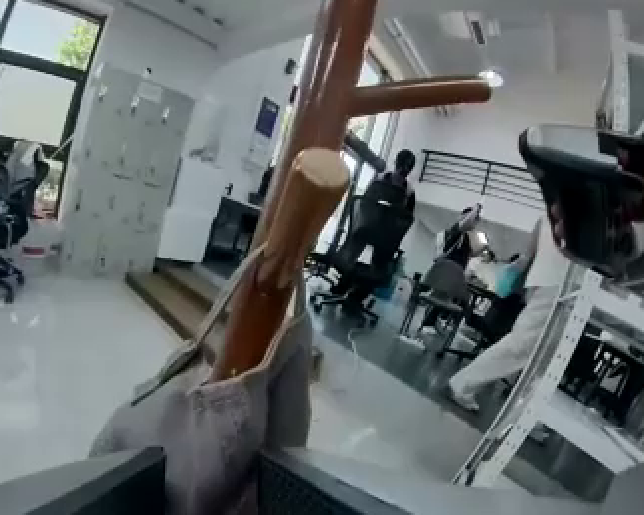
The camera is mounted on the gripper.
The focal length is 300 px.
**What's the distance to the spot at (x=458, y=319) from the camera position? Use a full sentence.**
The spot at (x=458, y=319) lies at roughly 3.1 m from the camera.

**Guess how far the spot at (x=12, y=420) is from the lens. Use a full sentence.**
The camera sees the spot at (x=12, y=420) at a depth of 0.6 m.

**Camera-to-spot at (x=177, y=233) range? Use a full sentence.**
The spot at (x=177, y=233) has a depth from the camera of 2.8 m.

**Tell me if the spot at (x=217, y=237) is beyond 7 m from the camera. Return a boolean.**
false

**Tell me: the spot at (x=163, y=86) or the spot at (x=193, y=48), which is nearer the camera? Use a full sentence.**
In the comparison between the spot at (x=163, y=86) and the spot at (x=193, y=48), the closer to the camera is the spot at (x=163, y=86).

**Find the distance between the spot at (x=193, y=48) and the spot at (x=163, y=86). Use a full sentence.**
Taking depth into account, the spot at (x=193, y=48) and the spot at (x=163, y=86) are 1.0 m apart.

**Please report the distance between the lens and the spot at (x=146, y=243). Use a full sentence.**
Seen from the camera, the spot at (x=146, y=243) lies at a depth of 2.6 m.

